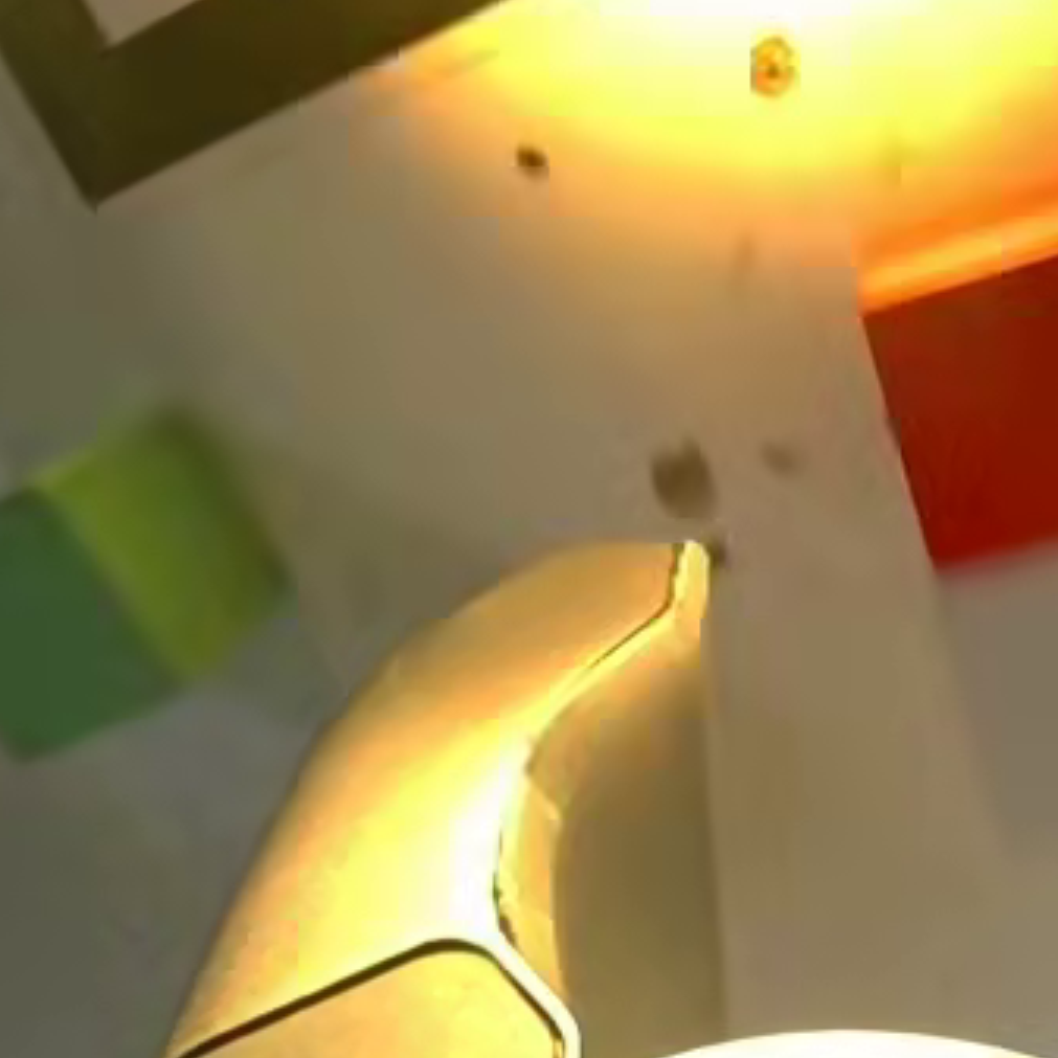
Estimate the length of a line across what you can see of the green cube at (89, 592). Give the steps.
Real size ≈ 3.9 cm
Endpoints: (30, 484), (151, 704)
Size in pixels = sqrt((151 - 30)^2 + (704 - 484)^2) = 251 px
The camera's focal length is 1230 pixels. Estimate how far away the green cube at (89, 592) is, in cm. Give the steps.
Depth = focal length * real size / size in pixels = 1230 * 3.9 / 251 = 19.1 cm
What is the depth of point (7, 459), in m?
0.220
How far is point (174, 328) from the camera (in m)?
0.204
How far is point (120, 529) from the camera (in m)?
0.191
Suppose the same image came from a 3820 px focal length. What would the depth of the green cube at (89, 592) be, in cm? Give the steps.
Depth = focal length * real size / size in pixels = 3820 * 3.9 / 251 = 59.4 cm
